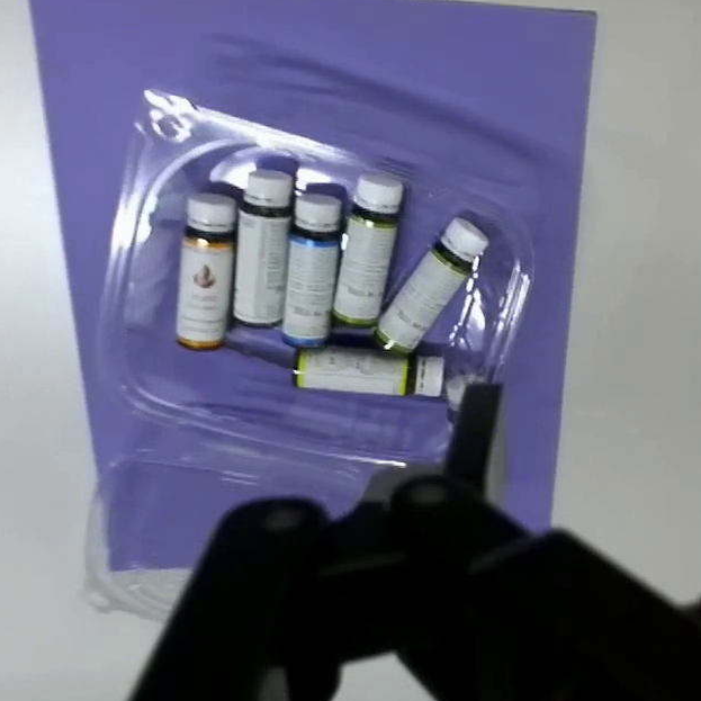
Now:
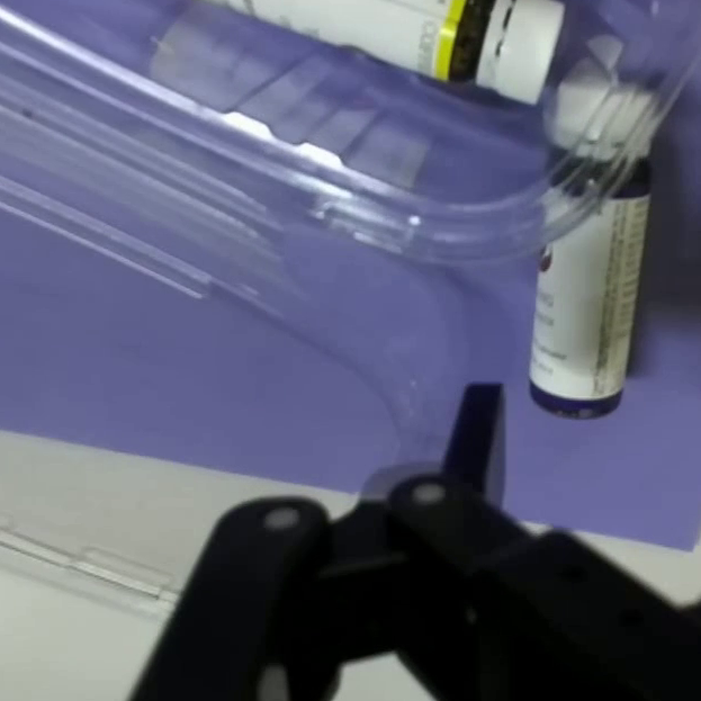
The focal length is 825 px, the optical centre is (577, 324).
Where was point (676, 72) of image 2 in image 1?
[493, 364]
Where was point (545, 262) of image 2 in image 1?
hidden
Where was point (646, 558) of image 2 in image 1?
hidden
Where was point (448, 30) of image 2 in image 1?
[402, 384]
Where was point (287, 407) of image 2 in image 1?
hidden
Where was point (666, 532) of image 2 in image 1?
hidden
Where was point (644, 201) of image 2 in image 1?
hidden
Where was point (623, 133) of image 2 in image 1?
hidden
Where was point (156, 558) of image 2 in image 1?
hidden
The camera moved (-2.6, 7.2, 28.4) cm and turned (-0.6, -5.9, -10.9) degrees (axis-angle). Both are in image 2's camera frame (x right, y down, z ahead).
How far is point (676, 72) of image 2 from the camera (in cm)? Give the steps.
In image 1: (493, 364)
Lens distortion: small
With the camera's turn undone = (493, 364) rotated by (0.6, 5.9, 10.9) degrees = (573, 347)
Shift in y = 347 - 72 = 275 px
Pixels from centre = 347 - 324 = 23 px
Depth = (focal length · move down - pixels from centre · move ahead) / shift = (825 · 7.2 - 23 · 28.4) / 275 = (5940 - 653.2) / 275 = 5286.8 / 275 = 19.2 cm
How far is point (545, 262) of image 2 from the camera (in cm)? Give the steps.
In image 1: hidden, so can't triangulate
Depth by eye ≈ 19.2 cm
